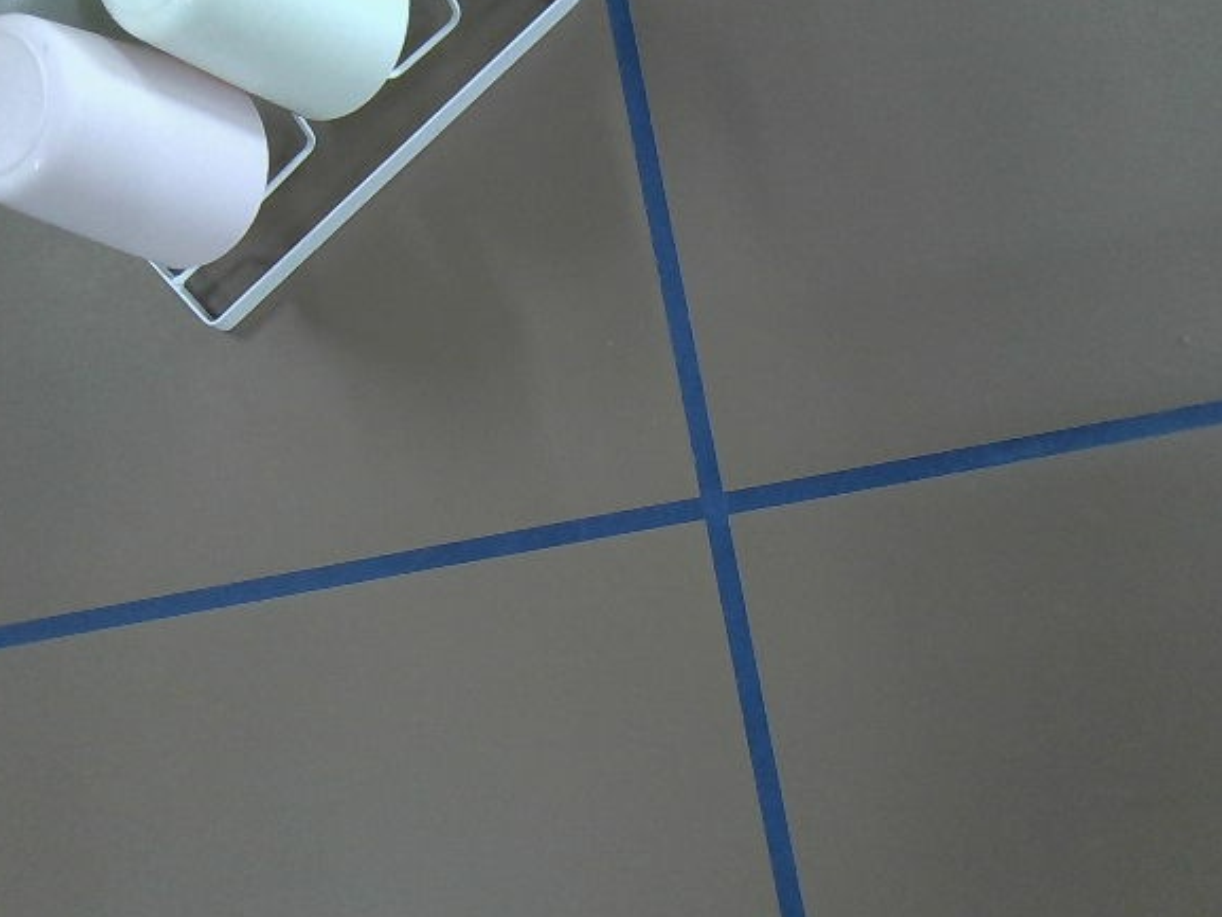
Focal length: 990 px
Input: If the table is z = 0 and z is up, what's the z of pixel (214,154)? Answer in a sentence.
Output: It's 11.0 cm up.
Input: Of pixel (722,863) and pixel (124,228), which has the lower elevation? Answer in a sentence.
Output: It's pixel (722,863).
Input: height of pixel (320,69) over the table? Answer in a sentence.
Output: Its height is 10.5 cm.
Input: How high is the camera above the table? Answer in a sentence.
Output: The camera is at 42.8 cm.
